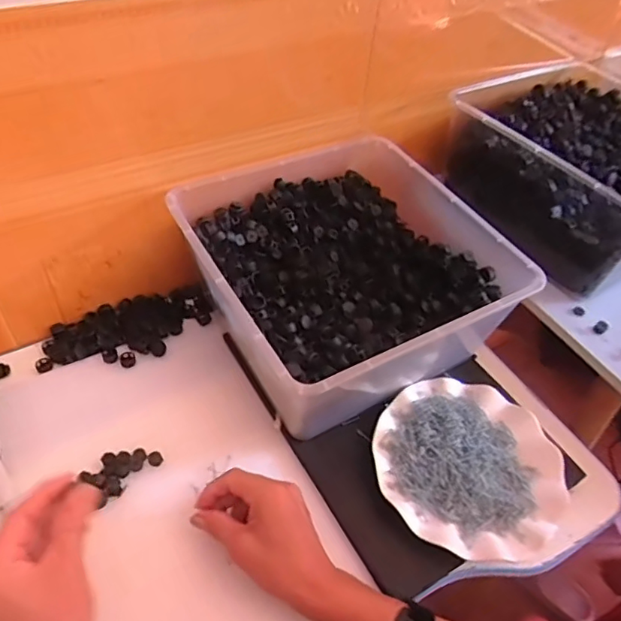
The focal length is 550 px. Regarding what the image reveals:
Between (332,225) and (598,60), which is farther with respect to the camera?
(598,60)

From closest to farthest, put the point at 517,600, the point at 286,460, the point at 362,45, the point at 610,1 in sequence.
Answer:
the point at 286,460
the point at 362,45
the point at 610,1
the point at 517,600

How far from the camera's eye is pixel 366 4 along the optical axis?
0.577 m

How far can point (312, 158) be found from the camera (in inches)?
26.48

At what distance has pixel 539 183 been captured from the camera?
657mm

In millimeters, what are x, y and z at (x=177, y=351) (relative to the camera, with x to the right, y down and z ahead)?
(-154, 47, 631)

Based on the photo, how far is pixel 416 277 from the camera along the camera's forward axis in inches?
25.10

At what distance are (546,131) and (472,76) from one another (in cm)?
12.1

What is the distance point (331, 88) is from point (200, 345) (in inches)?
13.19

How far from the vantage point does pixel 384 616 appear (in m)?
0.421

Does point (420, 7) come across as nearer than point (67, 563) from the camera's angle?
No

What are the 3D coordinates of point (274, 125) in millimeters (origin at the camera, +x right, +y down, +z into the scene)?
(-41, -211, 622)

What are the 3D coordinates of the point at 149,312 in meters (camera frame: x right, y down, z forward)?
(-0.195, 0.002, 0.659)

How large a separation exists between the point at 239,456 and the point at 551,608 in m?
0.882

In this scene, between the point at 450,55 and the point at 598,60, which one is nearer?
the point at 450,55

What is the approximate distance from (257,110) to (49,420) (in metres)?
0.400

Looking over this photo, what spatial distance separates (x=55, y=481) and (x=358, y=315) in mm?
346

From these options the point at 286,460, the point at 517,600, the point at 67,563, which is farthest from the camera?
the point at 517,600

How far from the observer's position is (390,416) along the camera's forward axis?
56.9 centimetres

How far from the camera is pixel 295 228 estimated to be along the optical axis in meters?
0.646

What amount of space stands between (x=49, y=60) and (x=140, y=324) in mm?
297

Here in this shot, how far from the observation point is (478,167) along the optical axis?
0.788 meters

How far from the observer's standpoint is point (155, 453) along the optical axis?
0.544m
